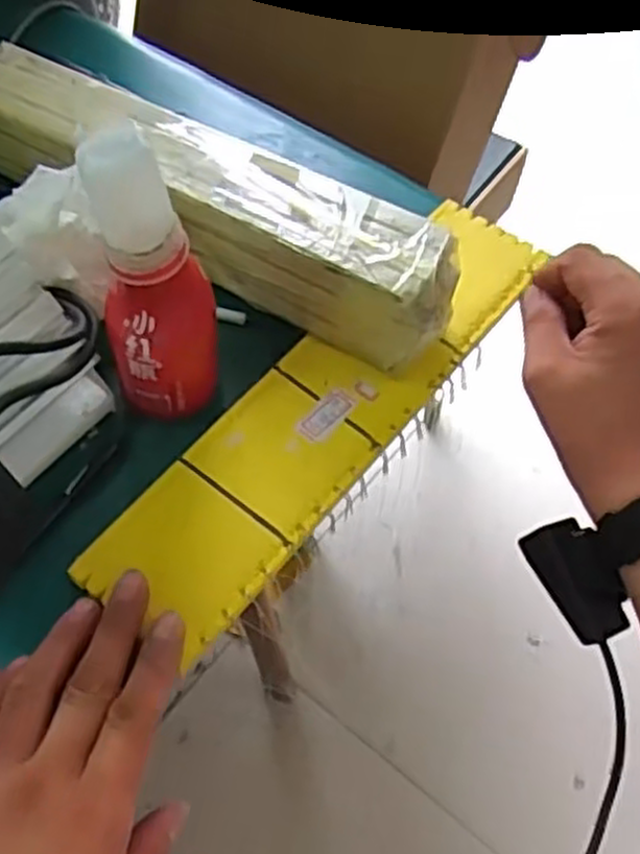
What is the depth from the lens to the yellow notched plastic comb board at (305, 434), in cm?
47.2
